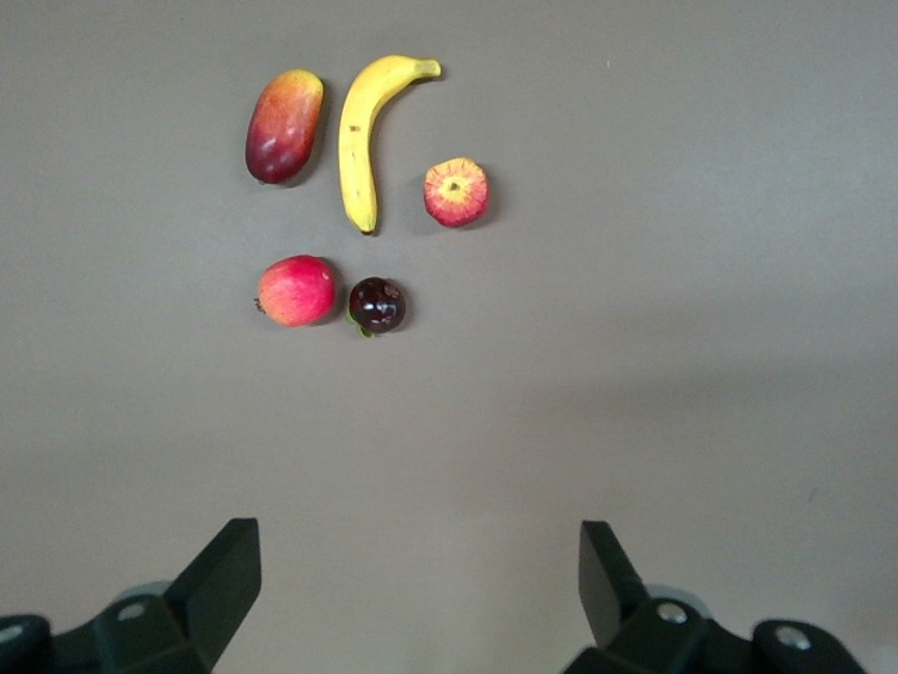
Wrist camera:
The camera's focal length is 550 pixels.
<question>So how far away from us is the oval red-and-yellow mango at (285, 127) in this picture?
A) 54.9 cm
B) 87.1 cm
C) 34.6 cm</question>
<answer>A</answer>
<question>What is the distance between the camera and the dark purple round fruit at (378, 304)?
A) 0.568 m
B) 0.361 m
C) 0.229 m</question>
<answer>A</answer>
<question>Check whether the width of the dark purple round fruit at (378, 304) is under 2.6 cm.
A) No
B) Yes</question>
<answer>A</answer>
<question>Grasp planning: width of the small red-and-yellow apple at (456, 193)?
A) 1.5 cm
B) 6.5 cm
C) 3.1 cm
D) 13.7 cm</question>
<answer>B</answer>
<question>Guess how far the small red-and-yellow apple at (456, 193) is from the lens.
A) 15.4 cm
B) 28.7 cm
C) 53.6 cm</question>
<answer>C</answer>
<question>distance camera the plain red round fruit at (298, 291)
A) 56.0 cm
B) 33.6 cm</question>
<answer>A</answer>
